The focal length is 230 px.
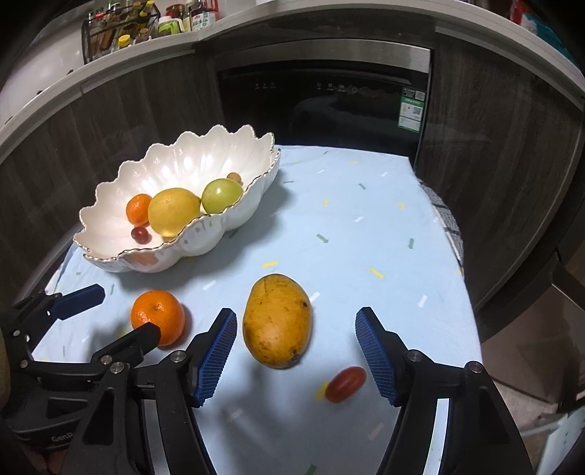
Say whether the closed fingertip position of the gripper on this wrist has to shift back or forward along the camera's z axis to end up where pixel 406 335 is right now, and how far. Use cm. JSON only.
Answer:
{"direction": "forward", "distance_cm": 2.0}

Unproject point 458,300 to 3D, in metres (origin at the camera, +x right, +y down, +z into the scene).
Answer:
(0.145, 0.044, 0.159)

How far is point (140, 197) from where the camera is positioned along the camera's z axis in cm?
24.0

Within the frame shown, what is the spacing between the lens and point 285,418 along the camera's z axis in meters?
0.120

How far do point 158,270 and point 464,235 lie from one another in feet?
1.808

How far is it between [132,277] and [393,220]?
1.003 ft

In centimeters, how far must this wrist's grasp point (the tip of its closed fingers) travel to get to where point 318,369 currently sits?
5.0

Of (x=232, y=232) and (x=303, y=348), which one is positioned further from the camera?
(x=232, y=232)

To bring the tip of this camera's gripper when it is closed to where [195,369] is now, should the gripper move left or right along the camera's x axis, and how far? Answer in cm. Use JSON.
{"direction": "left", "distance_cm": 3.8}

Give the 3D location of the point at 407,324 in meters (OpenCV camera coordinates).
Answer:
(0.089, 0.058, 0.156)

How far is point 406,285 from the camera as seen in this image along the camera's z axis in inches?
7.07

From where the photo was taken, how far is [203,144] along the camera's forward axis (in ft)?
1.048

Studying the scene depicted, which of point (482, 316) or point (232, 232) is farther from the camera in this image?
point (482, 316)

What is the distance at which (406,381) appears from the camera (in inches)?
2.54

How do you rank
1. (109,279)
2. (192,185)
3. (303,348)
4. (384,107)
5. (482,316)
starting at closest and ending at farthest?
(303,348) < (109,279) < (192,185) < (384,107) < (482,316)

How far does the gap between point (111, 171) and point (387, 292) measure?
0.679 metres

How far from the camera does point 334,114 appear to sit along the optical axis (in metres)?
0.418

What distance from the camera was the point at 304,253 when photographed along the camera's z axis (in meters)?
0.216

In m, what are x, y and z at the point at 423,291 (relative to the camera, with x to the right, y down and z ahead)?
(0.112, 0.035, 0.173)

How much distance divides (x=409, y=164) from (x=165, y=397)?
39.2 cm

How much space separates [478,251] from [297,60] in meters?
0.591

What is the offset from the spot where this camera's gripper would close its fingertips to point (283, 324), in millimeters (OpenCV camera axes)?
(-9, 9, 6)

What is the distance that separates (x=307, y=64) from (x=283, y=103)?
0.422ft

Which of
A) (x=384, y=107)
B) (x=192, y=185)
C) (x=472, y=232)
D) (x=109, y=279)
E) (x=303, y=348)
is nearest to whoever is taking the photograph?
(x=303, y=348)

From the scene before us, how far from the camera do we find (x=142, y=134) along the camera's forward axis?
45.7 centimetres

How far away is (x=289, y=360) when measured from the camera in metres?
0.130
